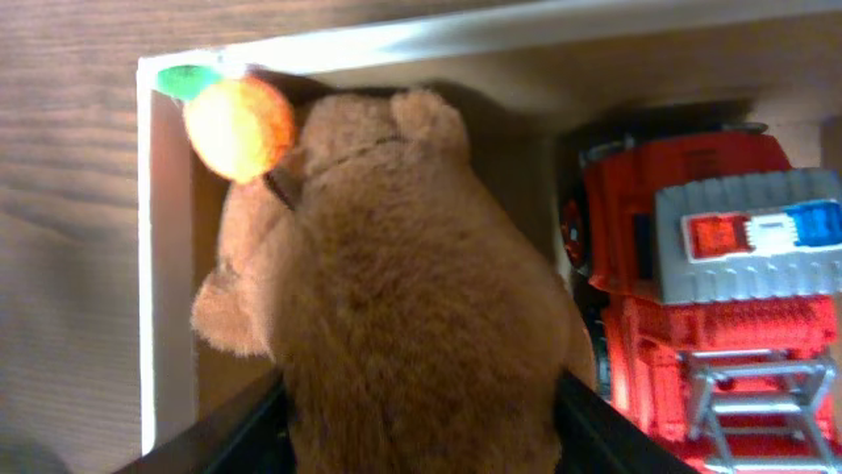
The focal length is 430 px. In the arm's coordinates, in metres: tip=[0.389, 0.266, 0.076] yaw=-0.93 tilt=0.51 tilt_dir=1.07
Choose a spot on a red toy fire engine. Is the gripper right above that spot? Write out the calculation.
Red toy fire engine: pixel (711, 304)
Where the gripper would land: (416, 392)
Offset right in the image ≈ 0.067 m
Offset up in the image ≈ 0.018 m
Image right, in the arm's axes = (cos(yaw), sin(yaw)) = (cos(-0.93), sin(-0.93)) = (0.598, -0.802)
Image up, in the arm's axes = (-sin(yaw), cos(yaw)) = (0.802, 0.598)
Move = offset right × image right + offset up × image up = 0.067 × (0.598, -0.802) + 0.018 × (0.802, 0.598) = (0.055, -0.043) m
Target = tip + move = (0.389, 0.266) + (0.055, -0.043) = (0.444, 0.223) m
Length of the move = √(0.055² + (-0.043)²) = 0.070 m
Lined up (within 0.02 m)? 0.070 ≥ 0.02, so no
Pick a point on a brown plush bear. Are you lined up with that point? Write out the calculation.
Brown plush bear: pixel (395, 290)
Where the gripper would land: (416, 392)
Offset right in the image ≈ -0.001 m
Offset up in the image ≈ 0.024 m
Image right, in the arm's axes = (cos(yaw), sin(yaw)) = (cos(-0.93), sin(-0.93)) = (0.598, -0.802)
Image up, in the arm's axes = (-sin(yaw), cos(yaw)) = (0.802, 0.598)
Move = offset right × image right + offset up × image up = -0.001 × (0.598, -0.802) + 0.024 × (0.802, 0.598) = (0.019, 0.015) m
Target = tip + move = (0.389, 0.266) + (0.019, 0.015) = (0.408, 0.281) m
Length of the move = √(0.019² + 0.015²) = 0.024 m
Lined up (within 0.02 m)? 0.024 ≥ 0.02, so no
